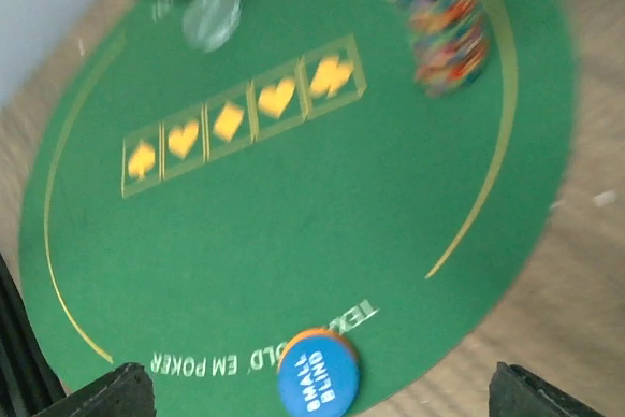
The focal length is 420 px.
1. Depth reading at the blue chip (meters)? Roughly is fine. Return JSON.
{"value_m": 0.24}
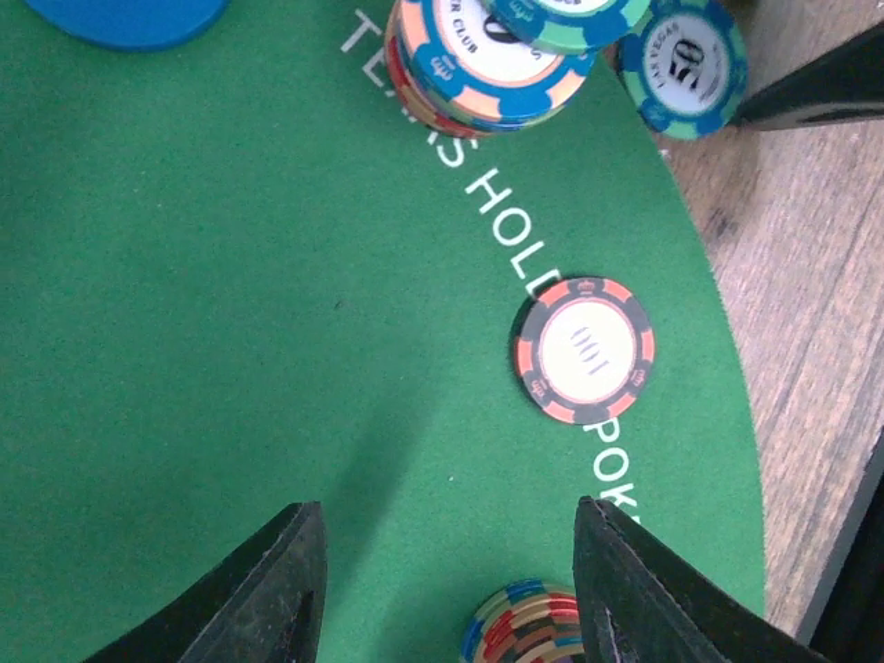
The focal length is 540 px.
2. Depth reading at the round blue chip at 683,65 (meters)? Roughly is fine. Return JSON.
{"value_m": 0.15}
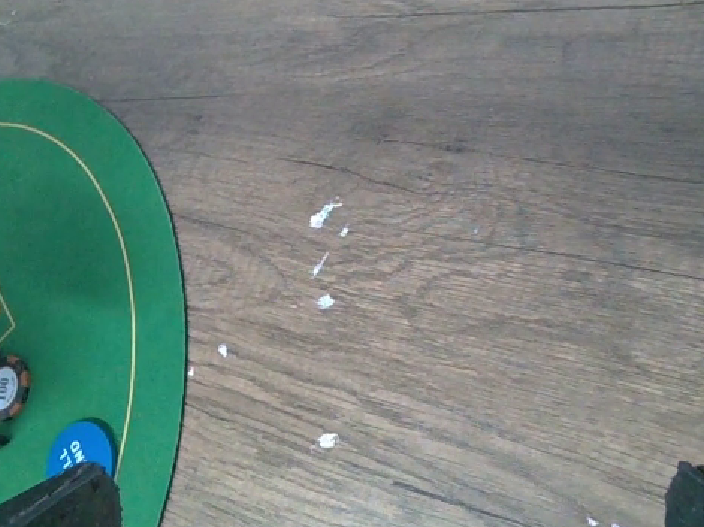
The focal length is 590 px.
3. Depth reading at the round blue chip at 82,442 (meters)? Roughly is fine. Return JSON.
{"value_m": 0.32}
